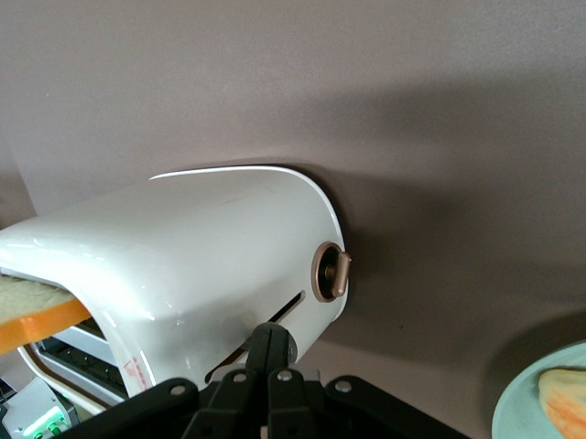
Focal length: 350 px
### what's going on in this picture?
a black gripper is next to a shiny white toaster on a plain greyish-brown surface, with toy-looking bread in the toaster and part of a plate at the right edge.

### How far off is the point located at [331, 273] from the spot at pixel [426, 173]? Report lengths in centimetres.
8.7 centimeters.

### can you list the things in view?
a white toaster, two bread-like pieces, a pale green plate, a black gripper and something with a green light.

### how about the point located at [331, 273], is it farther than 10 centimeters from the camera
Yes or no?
Yes.

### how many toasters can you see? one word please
one

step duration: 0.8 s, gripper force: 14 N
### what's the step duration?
it's 0.8 s

